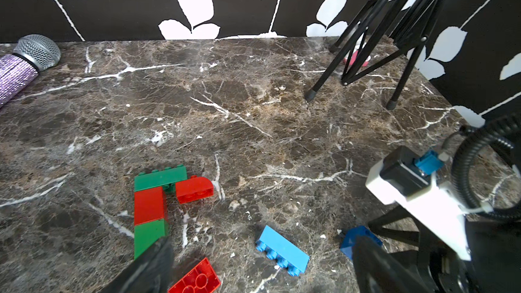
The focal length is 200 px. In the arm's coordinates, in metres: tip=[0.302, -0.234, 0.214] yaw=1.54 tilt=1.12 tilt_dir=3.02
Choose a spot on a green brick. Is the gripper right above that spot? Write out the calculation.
Green brick: pixel (149, 230)
Going straight down, the gripper lands at: (228, 272)
Error right in the image: about -0.096 m
Error up in the image: about 0.035 m
Image right, in the arm's axes = (cos(yaw), sin(yaw)) = (cos(1.54), sin(1.54)) = (0.031, 1.000)
Image up, in the arm's axes = (-sin(yaw), cos(yaw)) = (-1.000, 0.031)
Move = error right * image right + error up * image up = -0.096 * (0.031, 1.000) + 0.035 * (-1.000, 0.031) = (-0.038, -0.095) m
Target = tip + move = (0.302, -0.234) + (-0.038, -0.095) = (0.264, -0.329) m
Length of the move = sqrt((-0.038)^2 + (-0.095)^2) = 0.102 m
Lined up (within 0.02 m)? 0.102 >= 0.02, so no
